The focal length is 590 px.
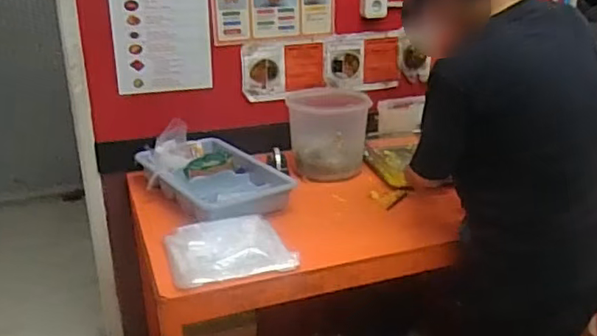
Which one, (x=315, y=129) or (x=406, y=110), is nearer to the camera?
(x=315, y=129)

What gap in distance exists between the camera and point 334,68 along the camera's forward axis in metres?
2.247

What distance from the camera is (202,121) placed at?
207.8 cm

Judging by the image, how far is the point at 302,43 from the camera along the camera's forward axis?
2.165m

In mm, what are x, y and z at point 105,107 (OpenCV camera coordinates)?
(-639, -199, 1942)

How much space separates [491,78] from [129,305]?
1577 millimetres

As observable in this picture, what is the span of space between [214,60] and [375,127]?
722 mm

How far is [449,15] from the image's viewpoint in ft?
4.487

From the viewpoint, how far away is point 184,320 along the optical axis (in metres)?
1.286

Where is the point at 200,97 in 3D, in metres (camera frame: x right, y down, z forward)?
(-0.344, -0.246, 2.046)

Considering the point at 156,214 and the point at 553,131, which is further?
the point at 156,214

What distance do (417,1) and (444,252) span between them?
0.618 meters

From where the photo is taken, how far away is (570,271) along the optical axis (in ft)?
4.335

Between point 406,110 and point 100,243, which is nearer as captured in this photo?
point 100,243

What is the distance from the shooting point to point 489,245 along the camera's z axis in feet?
4.499

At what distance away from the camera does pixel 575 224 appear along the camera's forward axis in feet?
4.255

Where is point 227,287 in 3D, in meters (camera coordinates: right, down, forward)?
(-0.160, 0.270, 1.319)

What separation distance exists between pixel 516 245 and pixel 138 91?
4.190 feet

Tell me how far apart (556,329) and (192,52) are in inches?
54.44

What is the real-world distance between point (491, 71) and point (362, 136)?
730 millimetres

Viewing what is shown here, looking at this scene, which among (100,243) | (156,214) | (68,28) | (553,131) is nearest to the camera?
(553,131)

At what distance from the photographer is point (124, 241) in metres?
2.133

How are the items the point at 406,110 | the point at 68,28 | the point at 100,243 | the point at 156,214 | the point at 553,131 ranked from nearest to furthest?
the point at 553,131 < the point at 156,214 < the point at 68,28 < the point at 100,243 < the point at 406,110
